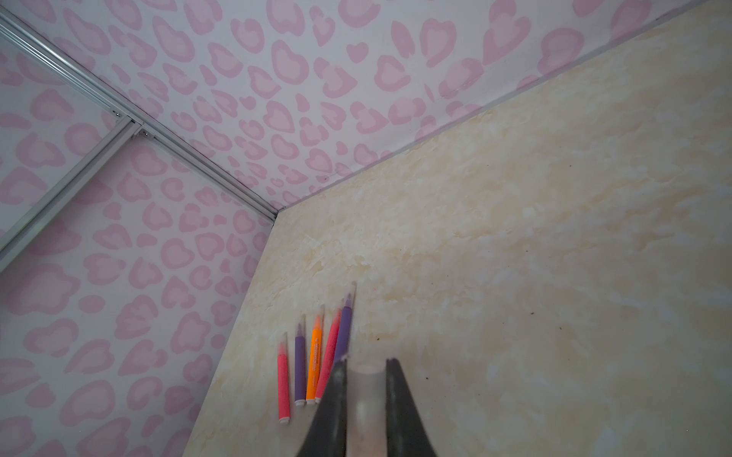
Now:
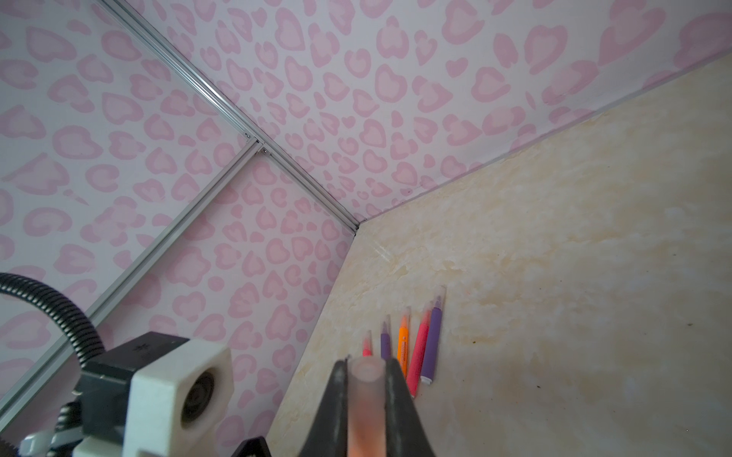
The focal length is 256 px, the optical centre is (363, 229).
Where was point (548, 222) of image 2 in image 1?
[441, 217]
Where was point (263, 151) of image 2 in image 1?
[143, 133]
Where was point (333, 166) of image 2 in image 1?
[238, 151]
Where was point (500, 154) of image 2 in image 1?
[407, 143]
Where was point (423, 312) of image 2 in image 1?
[335, 310]
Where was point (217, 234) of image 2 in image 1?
[85, 243]
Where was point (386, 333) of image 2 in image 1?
[300, 335]
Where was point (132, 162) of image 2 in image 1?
out of view
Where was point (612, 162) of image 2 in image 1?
[490, 161]
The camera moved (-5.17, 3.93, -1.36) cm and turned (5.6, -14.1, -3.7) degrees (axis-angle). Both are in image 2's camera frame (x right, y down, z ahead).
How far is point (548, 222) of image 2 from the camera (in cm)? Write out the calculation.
Same point in image 1: (441, 217)
Lens distortion: small
Without the rotation = (441, 217) rotated by (-5.6, 14.1, 3.7) degrees = (517, 250)
Parallax in x = 517 - 548 = -31 px
Pixels from centre = 517 - 363 = 154 px
Depth = (focal length × move right - pixels from centre × move ahead) / parallax = (256 × (-5.17) - 154 × (-1.36)) / (-31) = (-1323.52 - (-209.44)) / (-31) = -1114.08 / (-31) = 35.9 cm
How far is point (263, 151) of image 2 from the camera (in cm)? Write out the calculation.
Same point in image 1: (143, 133)
Lens distortion: small
Without the rotation = (143, 133) rotated by (-5.6, 14.1, 3.7) degrees = (244, 163)
Parallax in x = 244 - 263 = -19 px
Pixels from centre = 244 - 363 = -119 px
Depth = (focal length × move right - pixels from centre × move ahead) / parallax = (256 × (-5.17) - (-119) × (-1.36)) / (-19) = (-1323.52 - 161.84) / (-19) = -1485.36 / (-19) = 78.2 cm
